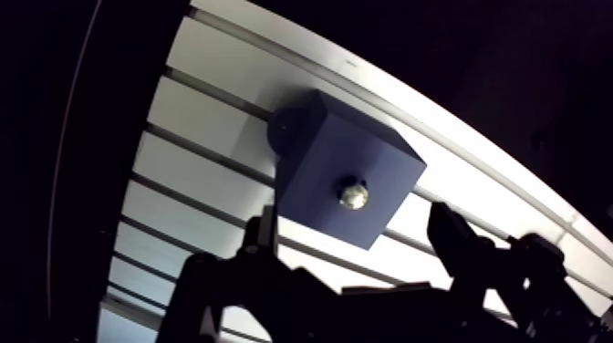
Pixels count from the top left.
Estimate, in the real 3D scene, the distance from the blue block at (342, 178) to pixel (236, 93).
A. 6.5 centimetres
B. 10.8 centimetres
B
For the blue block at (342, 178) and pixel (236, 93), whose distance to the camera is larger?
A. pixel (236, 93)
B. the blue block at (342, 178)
A
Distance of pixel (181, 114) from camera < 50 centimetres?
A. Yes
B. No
A
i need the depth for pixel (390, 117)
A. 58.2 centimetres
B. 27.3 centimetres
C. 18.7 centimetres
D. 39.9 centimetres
B
